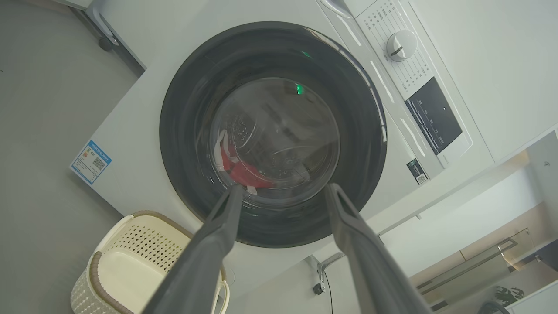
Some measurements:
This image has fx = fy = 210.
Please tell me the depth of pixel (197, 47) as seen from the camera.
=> 31.5 centimeters.
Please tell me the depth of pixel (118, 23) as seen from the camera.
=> 66.1 centimeters.
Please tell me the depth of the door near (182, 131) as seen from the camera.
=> 36.3 centimeters.
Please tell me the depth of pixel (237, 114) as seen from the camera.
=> 40.1 centimeters.
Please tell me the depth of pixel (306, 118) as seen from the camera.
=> 39.9 centimeters.
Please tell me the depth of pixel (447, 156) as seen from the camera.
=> 39.5 centimeters.
